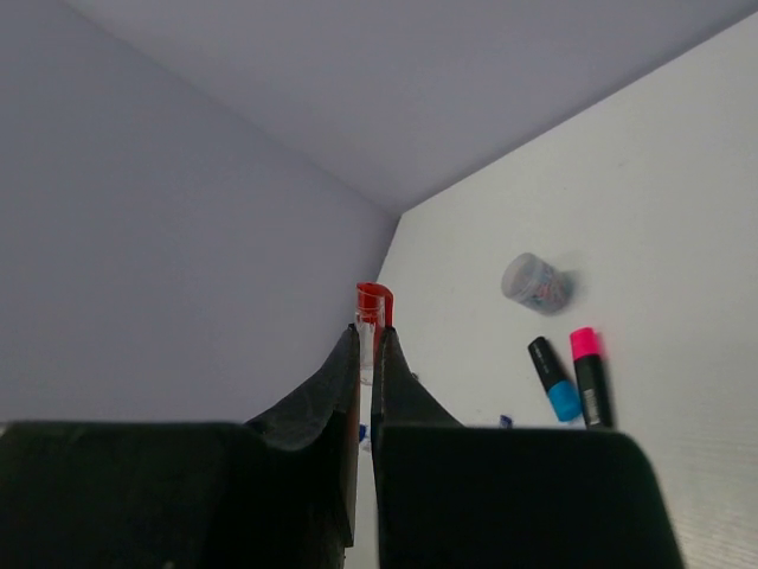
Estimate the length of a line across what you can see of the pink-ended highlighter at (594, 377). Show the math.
Real span ≈ 2.5 cm
Edges: (576, 381), (604, 376)
Span in the image = √((604 - 576)² + (381 - 376)²) = 28 px
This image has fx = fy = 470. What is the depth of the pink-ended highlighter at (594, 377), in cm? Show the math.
Distance from the camera = focal length · real span / span in the image = 470 · 2.5 / 28 = 42.0 cm
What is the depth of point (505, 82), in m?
0.70
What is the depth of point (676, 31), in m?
0.56
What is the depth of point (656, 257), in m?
0.45
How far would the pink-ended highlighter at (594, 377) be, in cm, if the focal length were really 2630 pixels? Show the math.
Distance from the camera = focal length · real span / span in the image = 2630 · 2.5 / 28 = 234.8 cm
